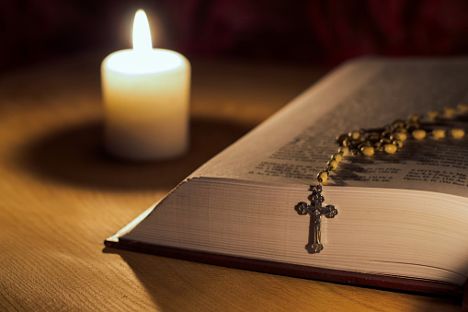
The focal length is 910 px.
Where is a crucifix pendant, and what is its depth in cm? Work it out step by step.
Location: (315, 217)
Opposite edges: (313, 252), (317, 185)
Apparent span = √((317 − 313)² + (252 − 185)²) = 67 px
True span ≈ 3.3 cm
Depth = focal length × true span / apparent span = 910 × 3.3 / 67 = 44.8 cm
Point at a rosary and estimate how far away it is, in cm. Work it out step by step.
Location: (370, 148)
Opposite edges: (298, 213), (467, 104)
Apparent span = √((467 − 298)² + (213 − 104)²) = 201 px
True span ≈ 11.1 cm
Depth = focal length × true span / apparent span = 910 × 11.1 / 201 = 50.3 cm
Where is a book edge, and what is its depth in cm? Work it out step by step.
Location: (294, 268)
Opposite edges: (104, 243), (462, 293)
Apparent span = √((462 − 104)² + (293 − 243)²) = 361 px
True span ≈ 17.7 cm
Depth = focal length × true span / apparent span = 910 × 17.7 / 361 = 44.6 cm
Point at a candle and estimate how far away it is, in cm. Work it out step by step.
Location: (145, 98)
Opposite edges: (142, 10), (149, 159)
Apparent span = √((149 − 142)² + (159 − 10)²) = 149 px
True span ≈ 9.5 cm
Depth = focal length × true span / apparent span = 910 × 9.5 / 149 = 58.0 cm
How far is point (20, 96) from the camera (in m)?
0.726
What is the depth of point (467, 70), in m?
0.668
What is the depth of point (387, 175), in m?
0.454
